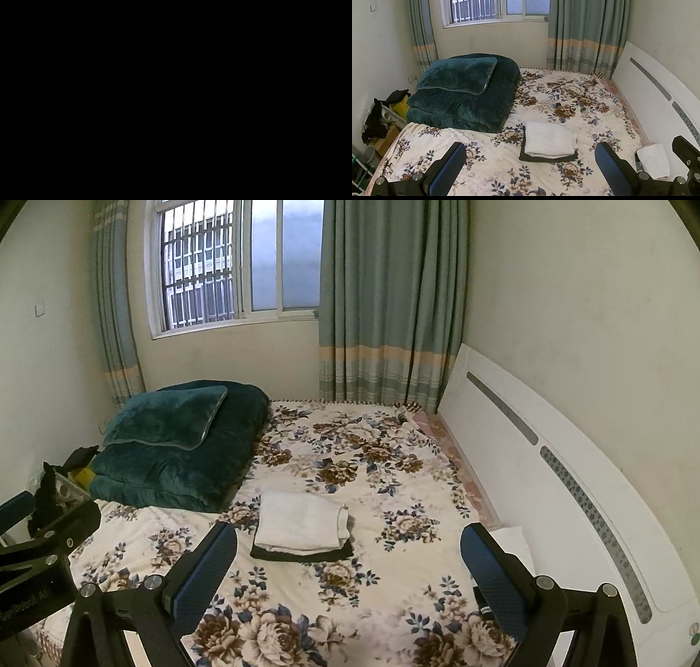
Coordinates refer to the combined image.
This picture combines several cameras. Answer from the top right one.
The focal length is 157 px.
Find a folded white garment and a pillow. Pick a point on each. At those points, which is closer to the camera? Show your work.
Folded white garment: at (547, 140), depth: about 76.4 cm
Pillow: at (458, 74), depth: about 101.7 cm
Compare the depths: 76.4 < 101.7
Closer: folded white garment
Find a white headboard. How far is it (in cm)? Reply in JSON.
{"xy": [663, 107], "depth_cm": 75.2}
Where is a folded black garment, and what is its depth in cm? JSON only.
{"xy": [537, 159], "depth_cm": 74.5}
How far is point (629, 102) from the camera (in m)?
1.182
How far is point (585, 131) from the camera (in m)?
0.920
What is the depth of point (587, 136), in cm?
88.7
